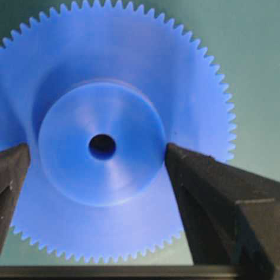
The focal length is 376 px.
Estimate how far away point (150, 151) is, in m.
0.157
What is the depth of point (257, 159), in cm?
18.1
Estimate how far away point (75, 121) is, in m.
0.153
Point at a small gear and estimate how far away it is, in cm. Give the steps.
Position in the image: (100, 131)
Opposite edges: (22, 237), (166, 22)
Size in the image = √((166 - 22)² + (237 - 22)²) = 259 px
Actual size ≈ 11.5 cm
Distance from the camera = focal length · actual size / size in the image = 376 · 11.5 / 259 = 16.7 cm
